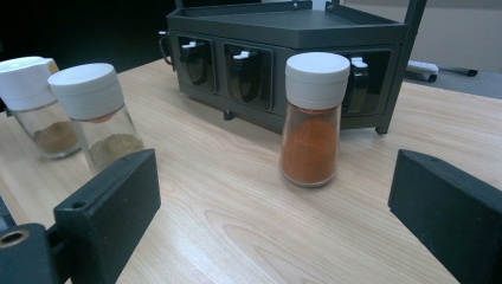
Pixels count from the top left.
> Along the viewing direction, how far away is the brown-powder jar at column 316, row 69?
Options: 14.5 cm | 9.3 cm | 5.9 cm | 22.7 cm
22.7 cm
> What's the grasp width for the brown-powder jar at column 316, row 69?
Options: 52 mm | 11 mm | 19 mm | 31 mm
52 mm
